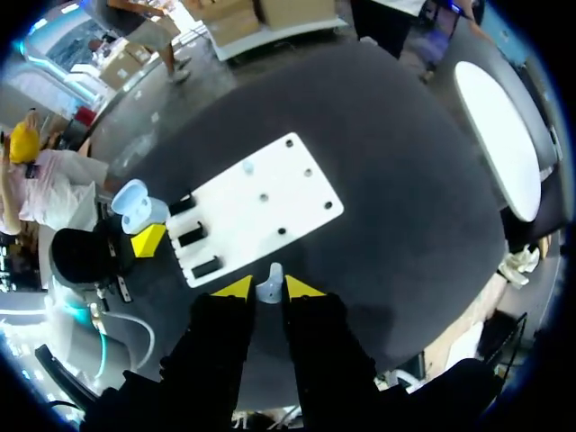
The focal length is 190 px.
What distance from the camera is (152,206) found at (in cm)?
14.7

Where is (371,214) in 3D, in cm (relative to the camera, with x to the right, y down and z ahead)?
(14.7, 0.7, 27.3)

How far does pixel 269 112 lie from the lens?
0.334 meters

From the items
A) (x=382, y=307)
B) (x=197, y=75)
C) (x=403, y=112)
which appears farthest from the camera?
(x=197, y=75)

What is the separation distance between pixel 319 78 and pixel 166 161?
37.5 cm

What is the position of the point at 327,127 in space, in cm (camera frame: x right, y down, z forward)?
(8.8, -14.7, 30.7)

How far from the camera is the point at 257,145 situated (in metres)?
0.326

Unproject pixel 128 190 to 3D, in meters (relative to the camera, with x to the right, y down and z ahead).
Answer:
(-0.142, -0.019, 0.140)

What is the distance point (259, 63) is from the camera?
47.91 inches

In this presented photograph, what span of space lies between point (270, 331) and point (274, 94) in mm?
443

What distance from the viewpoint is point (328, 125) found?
1.008ft

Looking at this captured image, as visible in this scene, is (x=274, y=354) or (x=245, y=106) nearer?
(x=274, y=354)

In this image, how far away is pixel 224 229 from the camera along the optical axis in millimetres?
308

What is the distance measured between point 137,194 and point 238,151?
216mm

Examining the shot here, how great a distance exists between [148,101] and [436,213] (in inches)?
92.54

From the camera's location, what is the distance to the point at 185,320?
0.297 meters

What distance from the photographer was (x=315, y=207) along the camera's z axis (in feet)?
0.940

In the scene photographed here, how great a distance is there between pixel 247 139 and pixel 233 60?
5.141ft

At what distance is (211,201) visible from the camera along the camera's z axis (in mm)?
321

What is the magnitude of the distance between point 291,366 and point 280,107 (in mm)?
480

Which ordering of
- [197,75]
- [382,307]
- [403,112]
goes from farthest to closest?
[197,75], [403,112], [382,307]

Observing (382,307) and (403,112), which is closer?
(382,307)

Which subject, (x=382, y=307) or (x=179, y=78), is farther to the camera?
(x=179, y=78)
